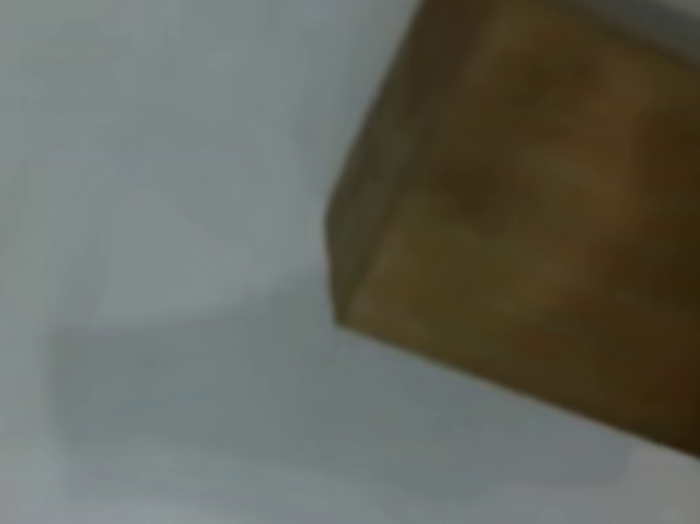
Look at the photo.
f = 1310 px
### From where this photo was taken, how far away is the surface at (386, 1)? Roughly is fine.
14 centimetres

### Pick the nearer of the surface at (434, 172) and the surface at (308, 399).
The surface at (434, 172)

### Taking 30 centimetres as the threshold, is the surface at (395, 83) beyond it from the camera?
No

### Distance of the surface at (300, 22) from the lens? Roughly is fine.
14 centimetres

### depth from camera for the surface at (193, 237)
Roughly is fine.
14 centimetres

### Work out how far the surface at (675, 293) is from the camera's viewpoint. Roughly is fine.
13 centimetres

